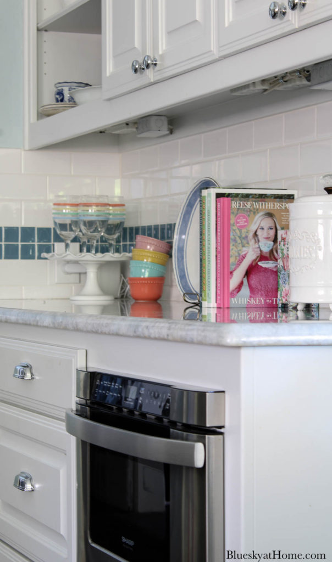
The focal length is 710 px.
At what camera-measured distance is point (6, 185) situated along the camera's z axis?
2.55 meters

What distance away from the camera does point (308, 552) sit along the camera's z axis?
1123 millimetres

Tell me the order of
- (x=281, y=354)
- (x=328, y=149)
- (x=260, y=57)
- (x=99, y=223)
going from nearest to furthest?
(x=281, y=354) → (x=260, y=57) → (x=328, y=149) → (x=99, y=223)

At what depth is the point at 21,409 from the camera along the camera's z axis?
180 centimetres

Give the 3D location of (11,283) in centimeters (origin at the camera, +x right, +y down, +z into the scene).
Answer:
(-55, 1, 254)

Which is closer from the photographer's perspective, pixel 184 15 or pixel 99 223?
pixel 184 15

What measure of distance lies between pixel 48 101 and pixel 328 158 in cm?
125

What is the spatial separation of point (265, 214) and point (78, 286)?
3.76ft

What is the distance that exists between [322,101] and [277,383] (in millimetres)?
889

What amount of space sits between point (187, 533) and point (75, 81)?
181cm

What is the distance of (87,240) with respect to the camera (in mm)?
2574

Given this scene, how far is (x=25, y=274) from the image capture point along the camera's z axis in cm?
257

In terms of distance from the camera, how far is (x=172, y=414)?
47.0 inches

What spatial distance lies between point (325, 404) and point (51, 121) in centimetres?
162

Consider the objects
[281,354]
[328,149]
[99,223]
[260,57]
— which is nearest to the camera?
[281,354]

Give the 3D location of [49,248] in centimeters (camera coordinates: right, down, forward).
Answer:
(-42, -12, 261)

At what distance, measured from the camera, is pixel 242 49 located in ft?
4.85

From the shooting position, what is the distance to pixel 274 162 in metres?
1.91

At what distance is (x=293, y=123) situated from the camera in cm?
184

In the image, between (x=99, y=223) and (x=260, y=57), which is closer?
(x=260, y=57)

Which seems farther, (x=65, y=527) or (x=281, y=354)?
(x=65, y=527)

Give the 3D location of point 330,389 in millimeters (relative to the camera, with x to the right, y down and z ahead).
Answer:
(263, 175, 1142)

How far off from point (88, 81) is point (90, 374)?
4.90 feet
